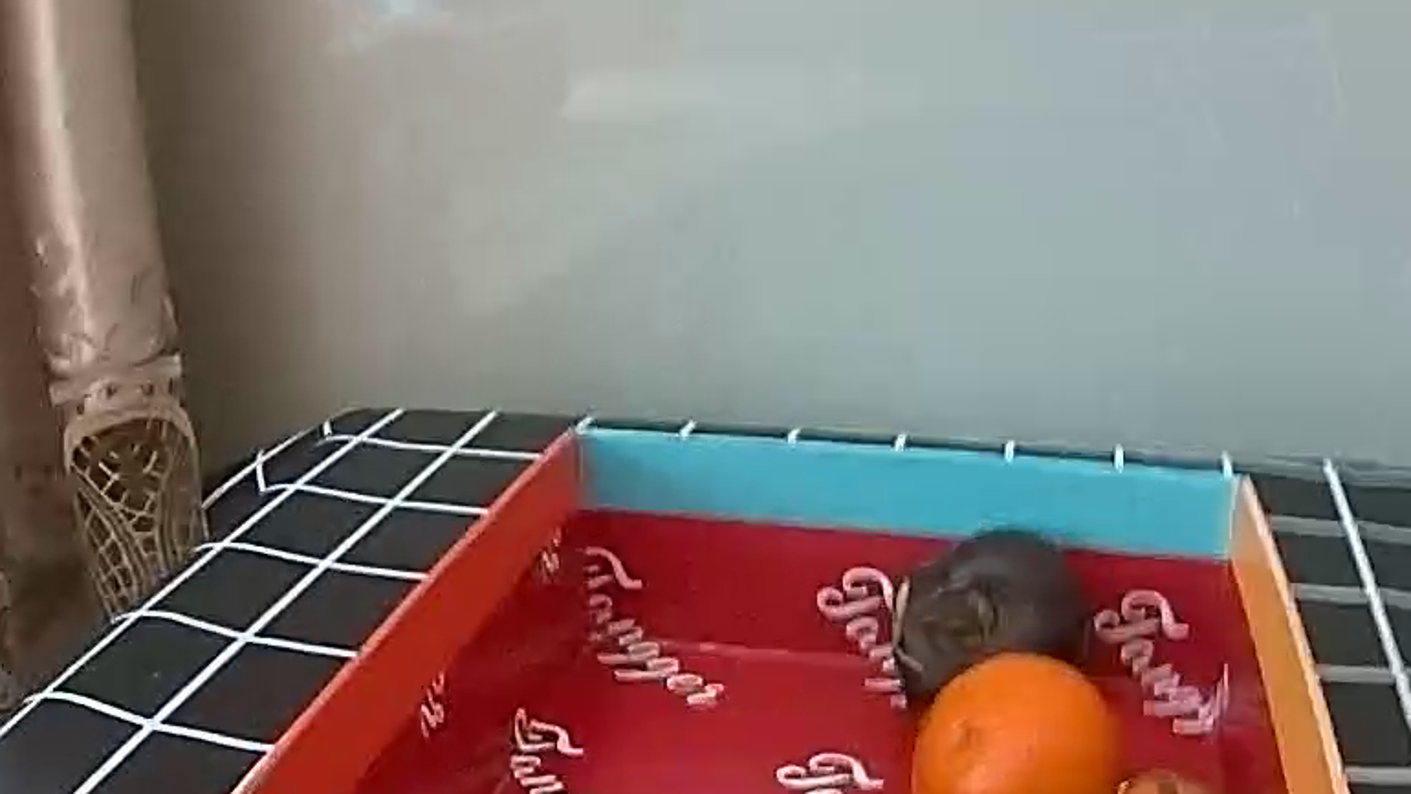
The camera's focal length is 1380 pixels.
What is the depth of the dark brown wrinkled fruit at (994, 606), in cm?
32.5
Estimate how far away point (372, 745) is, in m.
0.245
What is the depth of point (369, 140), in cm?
54.8
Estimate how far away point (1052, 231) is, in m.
0.502
